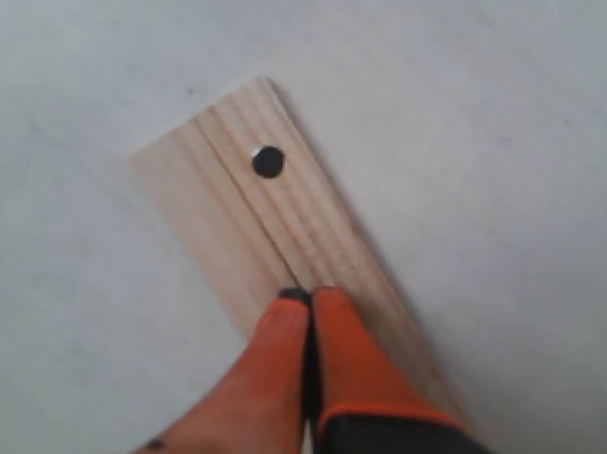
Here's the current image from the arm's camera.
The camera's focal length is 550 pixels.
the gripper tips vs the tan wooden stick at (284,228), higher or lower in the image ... lower
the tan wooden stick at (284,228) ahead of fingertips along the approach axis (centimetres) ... 1.5
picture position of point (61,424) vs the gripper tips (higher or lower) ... lower
